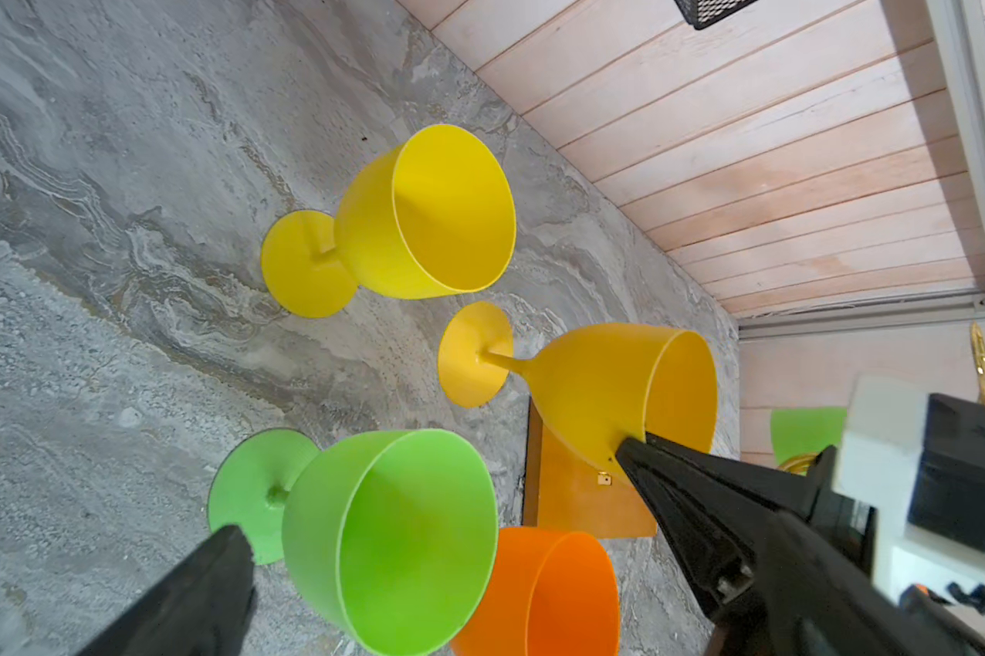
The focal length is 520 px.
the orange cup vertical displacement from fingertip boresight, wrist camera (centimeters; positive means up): -18.0
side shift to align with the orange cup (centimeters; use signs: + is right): 1.0
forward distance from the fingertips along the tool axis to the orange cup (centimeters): 8.1
